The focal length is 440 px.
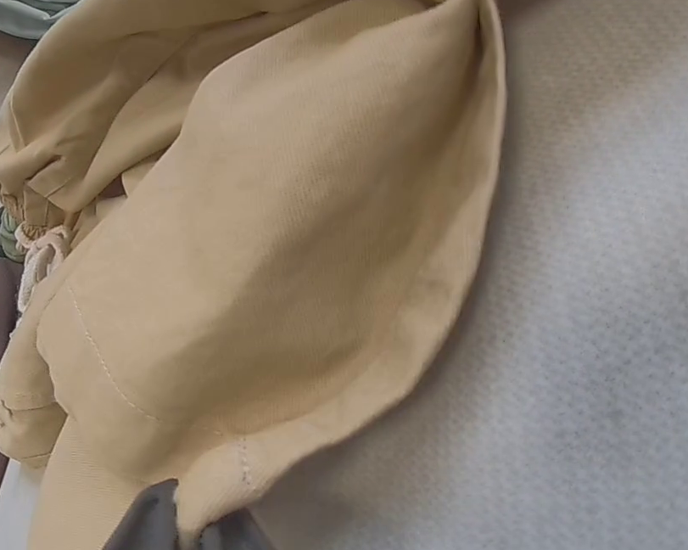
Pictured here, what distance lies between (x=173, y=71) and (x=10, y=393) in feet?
0.516

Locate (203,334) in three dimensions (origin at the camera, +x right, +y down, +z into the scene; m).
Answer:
(-0.025, 0.011, 0.078)

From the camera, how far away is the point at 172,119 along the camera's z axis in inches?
5.53

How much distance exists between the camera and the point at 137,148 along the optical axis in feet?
0.494

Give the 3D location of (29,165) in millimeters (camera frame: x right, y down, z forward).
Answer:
(-160, -58, 184)

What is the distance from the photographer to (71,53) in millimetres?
138

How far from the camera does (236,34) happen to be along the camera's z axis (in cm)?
13.0

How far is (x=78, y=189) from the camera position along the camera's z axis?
0.187 m

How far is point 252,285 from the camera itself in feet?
0.257

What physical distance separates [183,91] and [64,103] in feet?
0.230

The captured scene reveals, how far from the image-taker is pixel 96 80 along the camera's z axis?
0.151 m

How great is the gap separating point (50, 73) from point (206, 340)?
0.154m

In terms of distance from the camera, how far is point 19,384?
15.1 centimetres

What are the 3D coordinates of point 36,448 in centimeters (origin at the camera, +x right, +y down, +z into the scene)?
(-13.7, 8.6, 16.3)

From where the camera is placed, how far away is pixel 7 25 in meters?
0.825
